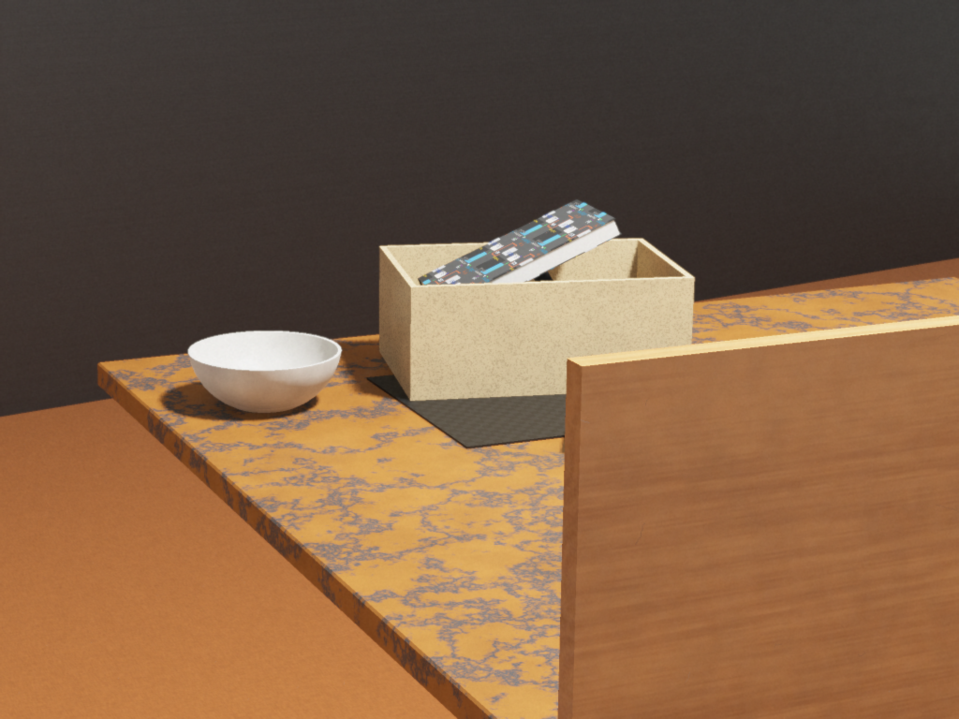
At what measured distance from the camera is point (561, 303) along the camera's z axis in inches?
89.39

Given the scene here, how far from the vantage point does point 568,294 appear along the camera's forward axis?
2.27m

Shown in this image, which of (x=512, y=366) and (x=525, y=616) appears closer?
(x=525, y=616)

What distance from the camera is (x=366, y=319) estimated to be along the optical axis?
18.872ft

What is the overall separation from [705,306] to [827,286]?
403.4cm

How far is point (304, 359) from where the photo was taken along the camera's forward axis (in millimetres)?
2301

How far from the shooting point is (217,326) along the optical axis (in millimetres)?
5491

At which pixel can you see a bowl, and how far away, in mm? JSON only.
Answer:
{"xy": [264, 356], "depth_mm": 2311}

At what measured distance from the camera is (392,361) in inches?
93.09

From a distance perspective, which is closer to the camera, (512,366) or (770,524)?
(770,524)

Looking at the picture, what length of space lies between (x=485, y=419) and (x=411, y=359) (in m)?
0.11

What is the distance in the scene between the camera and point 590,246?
90.61 inches

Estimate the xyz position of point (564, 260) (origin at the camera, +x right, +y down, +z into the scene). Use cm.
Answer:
(8.9, -10.3, 229.7)

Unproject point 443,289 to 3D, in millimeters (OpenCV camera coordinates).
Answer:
(-37, -71, 2241)

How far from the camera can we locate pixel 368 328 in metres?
5.76

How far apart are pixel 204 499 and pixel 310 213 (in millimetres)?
1165

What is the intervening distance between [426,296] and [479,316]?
0.06 meters

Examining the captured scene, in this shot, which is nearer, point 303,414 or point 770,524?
point 770,524
